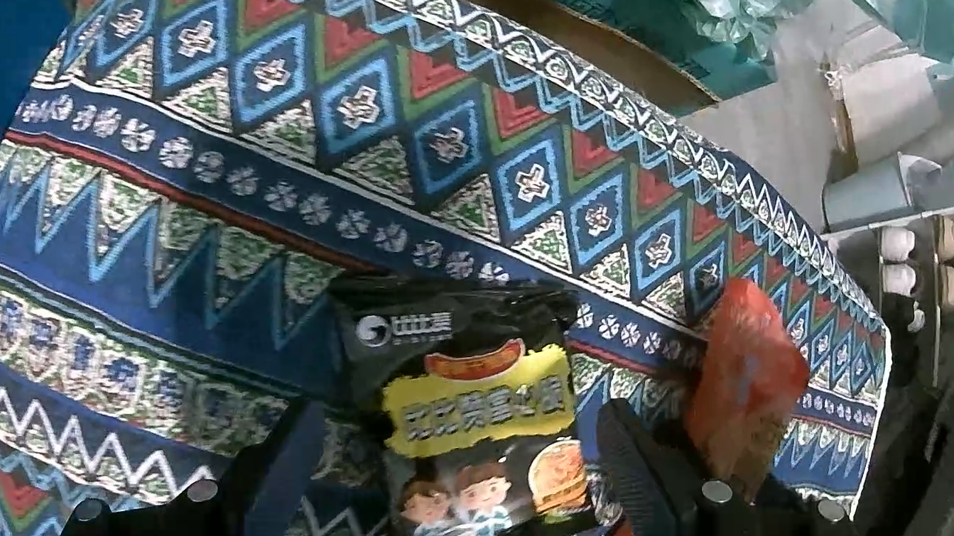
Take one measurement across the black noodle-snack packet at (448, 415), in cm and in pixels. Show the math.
Real size ≈ 6.7 cm
Edges: (374, 429), (572, 394)
Apparent size = sqrt((572 - 374)^2 + (429 - 394)^2) = 201 px
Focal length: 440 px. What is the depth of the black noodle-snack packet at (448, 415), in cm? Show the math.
Distance = focal length * real size / apparent size = 440 * 6.7 / 201 = 14.7 cm
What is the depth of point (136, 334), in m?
0.116
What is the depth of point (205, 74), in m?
0.123
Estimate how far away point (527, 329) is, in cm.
14.8
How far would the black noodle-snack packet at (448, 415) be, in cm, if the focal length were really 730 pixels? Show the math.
Distance = focal length * real size / apparent size = 730 * 6.7 / 201 = 24.3 cm
